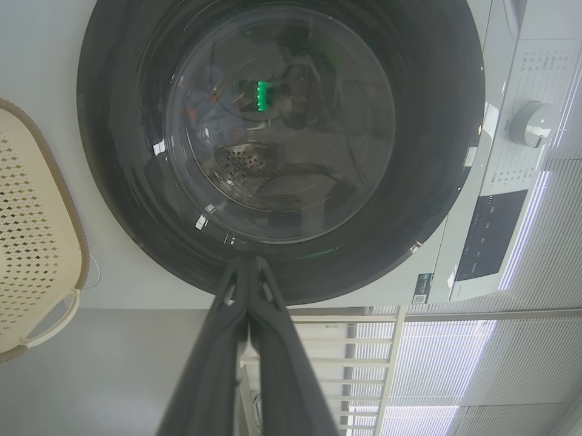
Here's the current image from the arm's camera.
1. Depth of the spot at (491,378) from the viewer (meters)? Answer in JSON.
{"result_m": 0.841}
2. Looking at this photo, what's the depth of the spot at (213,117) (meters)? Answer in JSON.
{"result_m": 0.362}
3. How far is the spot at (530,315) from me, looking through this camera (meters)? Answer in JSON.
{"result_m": 0.731}
